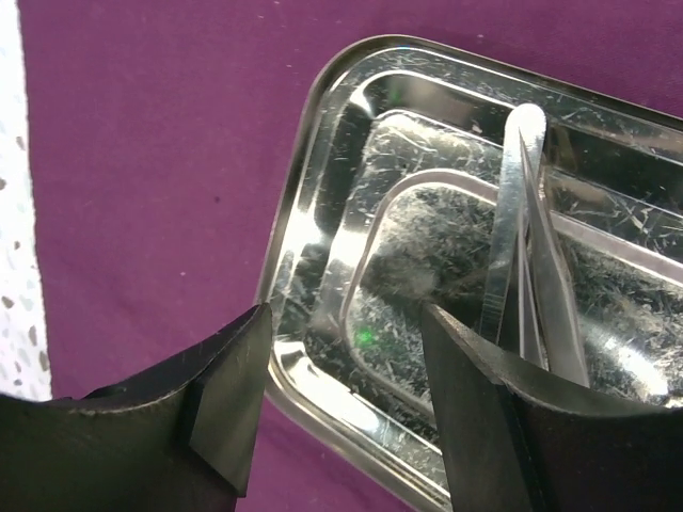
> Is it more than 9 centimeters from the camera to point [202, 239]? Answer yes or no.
yes
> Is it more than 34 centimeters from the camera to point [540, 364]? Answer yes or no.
no
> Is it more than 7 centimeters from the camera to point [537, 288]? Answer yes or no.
yes
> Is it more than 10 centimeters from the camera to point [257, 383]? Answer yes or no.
yes
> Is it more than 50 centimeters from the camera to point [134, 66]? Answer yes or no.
no
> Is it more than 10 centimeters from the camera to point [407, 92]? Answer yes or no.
yes
